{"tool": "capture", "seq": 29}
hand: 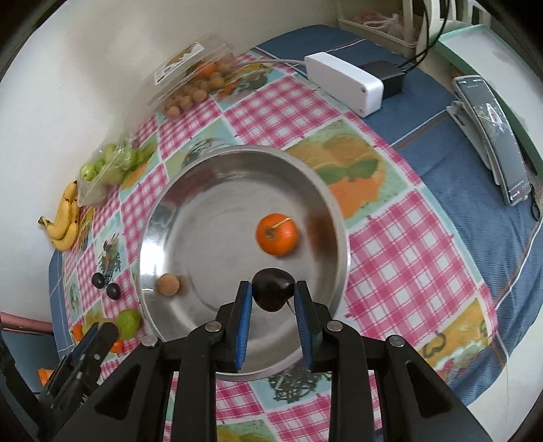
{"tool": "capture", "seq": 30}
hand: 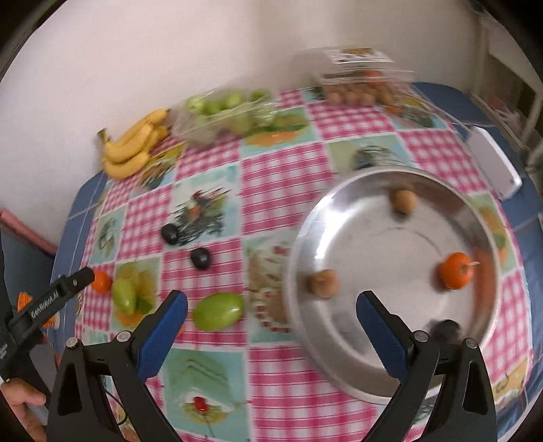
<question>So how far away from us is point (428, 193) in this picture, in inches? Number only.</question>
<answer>7.3</answer>
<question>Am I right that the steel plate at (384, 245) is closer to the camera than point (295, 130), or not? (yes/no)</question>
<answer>yes</answer>
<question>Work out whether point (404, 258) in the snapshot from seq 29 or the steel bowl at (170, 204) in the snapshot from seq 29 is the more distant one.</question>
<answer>steel bowl at (170, 204) in the snapshot from seq 29</answer>
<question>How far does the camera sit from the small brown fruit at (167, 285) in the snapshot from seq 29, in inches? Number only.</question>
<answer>8.3</answer>
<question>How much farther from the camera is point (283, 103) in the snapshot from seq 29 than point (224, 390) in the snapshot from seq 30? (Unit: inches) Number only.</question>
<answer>3.0</answer>
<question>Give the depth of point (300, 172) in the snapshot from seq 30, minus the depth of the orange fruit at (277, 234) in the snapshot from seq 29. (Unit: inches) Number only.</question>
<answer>3.5</answer>
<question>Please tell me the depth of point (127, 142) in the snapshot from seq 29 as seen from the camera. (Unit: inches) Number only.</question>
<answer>11.8</answer>
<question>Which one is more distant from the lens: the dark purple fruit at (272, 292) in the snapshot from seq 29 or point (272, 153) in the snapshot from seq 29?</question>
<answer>point (272, 153) in the snapshot from seq 29</answer>
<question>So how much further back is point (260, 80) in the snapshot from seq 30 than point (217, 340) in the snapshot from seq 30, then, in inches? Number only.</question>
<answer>5.9</answer>
